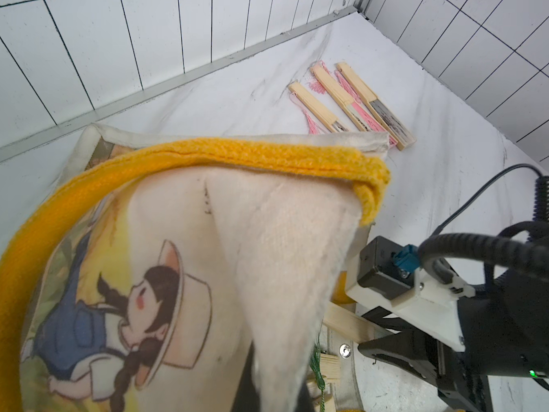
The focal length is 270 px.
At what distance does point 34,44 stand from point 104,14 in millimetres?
81

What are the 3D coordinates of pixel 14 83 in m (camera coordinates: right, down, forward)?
(-0.298, -0.132, 0.301)

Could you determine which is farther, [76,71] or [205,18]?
[205,18]

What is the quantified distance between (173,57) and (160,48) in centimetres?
2.9

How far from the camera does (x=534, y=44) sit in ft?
1.69

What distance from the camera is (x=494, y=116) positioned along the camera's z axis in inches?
24.52

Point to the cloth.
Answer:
(287, 286)

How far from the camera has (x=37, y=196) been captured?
31.4 cm

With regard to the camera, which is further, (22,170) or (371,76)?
(371,76)

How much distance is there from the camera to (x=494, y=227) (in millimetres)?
455

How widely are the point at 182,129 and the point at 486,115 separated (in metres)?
0.67

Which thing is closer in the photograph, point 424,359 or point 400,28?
point 424,359

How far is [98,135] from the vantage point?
36.3 centimetres

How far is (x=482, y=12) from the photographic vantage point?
54.3 cm

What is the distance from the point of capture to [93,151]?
0.35 m

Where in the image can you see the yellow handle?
(187, 150)

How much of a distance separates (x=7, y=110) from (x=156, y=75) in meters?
0.19

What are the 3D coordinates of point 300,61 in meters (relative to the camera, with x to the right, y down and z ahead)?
(0.051, -0.259, 0.515)

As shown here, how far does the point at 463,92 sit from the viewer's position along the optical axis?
64.1 cm
